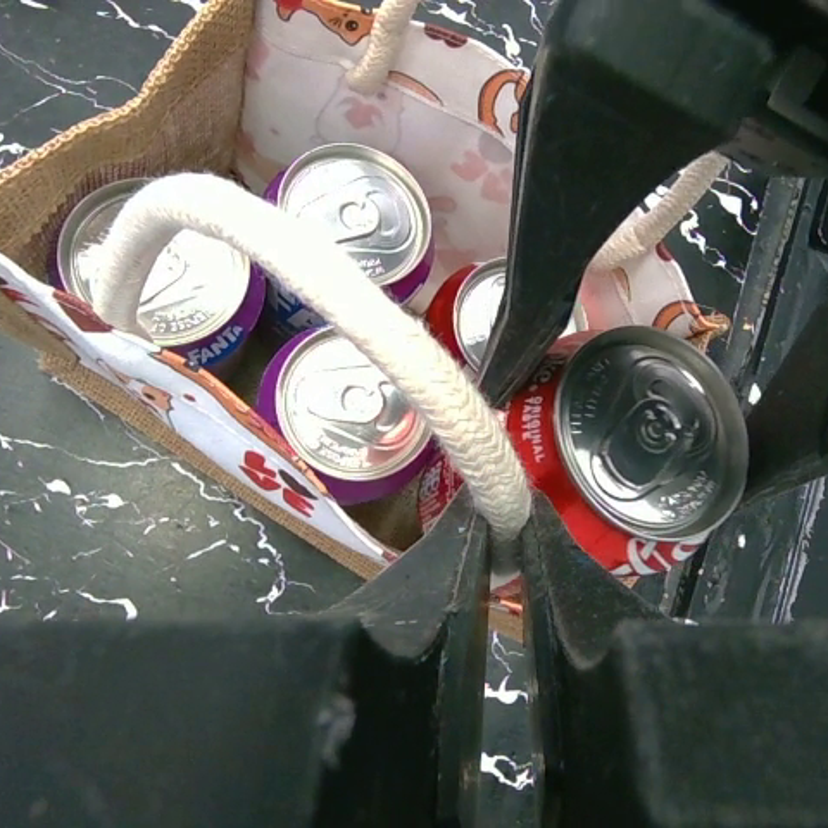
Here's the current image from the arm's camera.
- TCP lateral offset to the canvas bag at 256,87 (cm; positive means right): -9
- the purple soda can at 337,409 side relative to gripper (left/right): left
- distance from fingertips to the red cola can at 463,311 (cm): 11
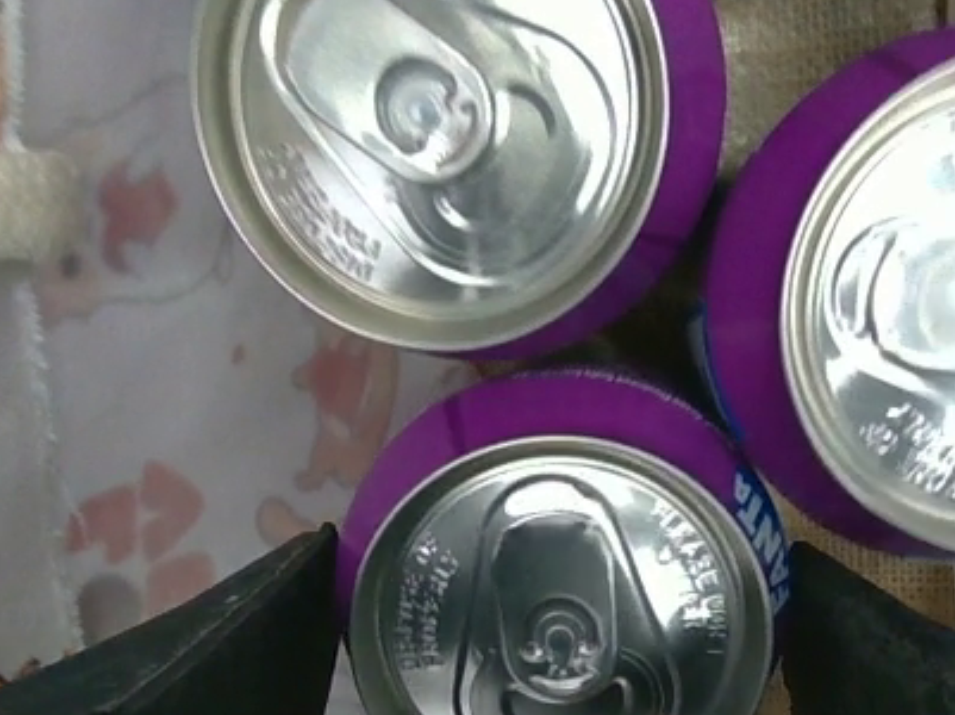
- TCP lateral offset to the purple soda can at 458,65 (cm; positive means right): -1
